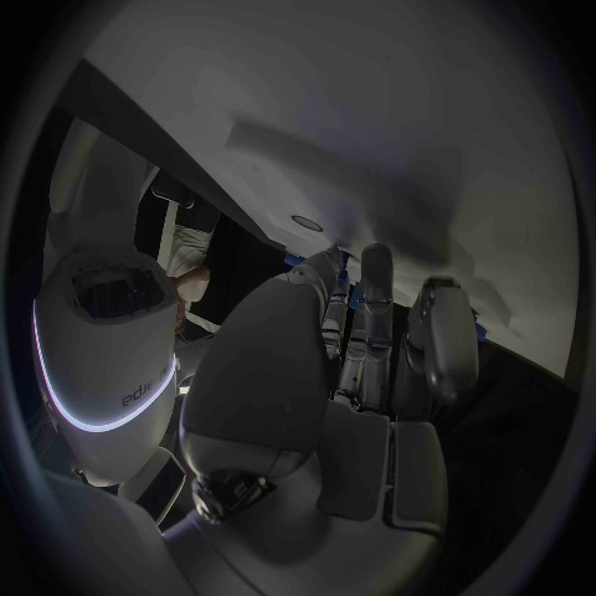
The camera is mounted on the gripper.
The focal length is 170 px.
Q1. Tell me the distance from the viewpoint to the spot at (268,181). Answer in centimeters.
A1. Its depth is about 6.4 cm.

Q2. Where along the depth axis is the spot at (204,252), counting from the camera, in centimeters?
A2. Roughly 121.1 cm from the viewpoint.

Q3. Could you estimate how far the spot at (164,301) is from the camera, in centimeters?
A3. Looks like 22.0 cm.

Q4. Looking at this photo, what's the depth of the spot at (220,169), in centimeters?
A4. The spot at (220,169) sits about 8.5 cm away.

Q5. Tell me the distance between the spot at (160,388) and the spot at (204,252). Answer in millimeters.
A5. About 1200 mm apart.

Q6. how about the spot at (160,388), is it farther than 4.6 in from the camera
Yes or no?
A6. yes

